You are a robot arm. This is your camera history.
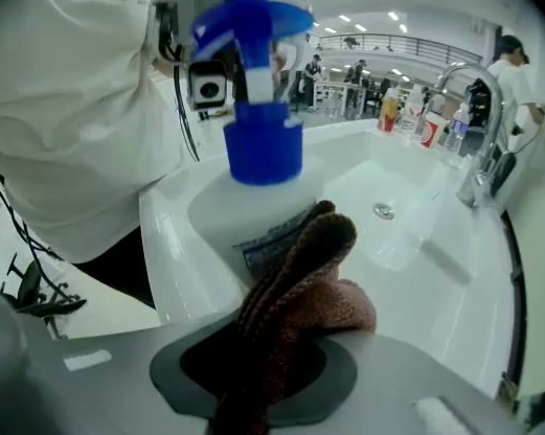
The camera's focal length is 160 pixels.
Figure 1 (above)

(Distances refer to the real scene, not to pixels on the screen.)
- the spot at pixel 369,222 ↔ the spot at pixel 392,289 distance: 7 in
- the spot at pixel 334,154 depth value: 19 in
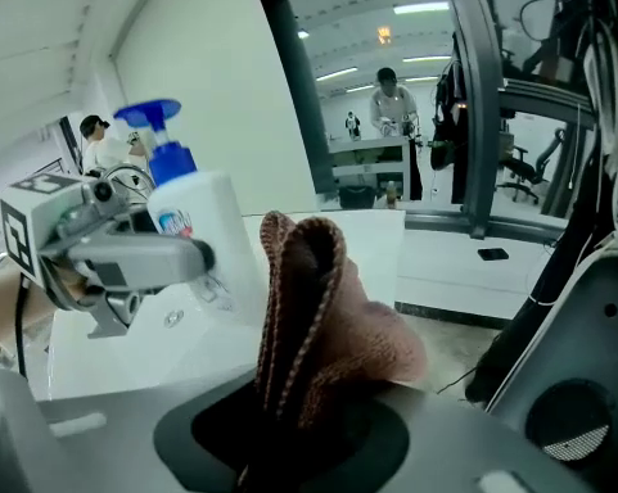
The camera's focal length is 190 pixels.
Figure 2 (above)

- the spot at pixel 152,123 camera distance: 3 in
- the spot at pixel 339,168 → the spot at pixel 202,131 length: 52 in
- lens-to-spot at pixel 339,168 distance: 78 in
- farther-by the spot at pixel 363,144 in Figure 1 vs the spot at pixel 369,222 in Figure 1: 7 in
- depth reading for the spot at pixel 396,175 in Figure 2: 71 in
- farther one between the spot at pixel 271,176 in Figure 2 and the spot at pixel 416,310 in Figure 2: The spot at pixel 271,176 in Figure 2
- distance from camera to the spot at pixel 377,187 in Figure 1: 19 in
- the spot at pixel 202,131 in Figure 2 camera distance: 44 in
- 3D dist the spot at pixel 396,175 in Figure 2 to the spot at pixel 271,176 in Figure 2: 51 in
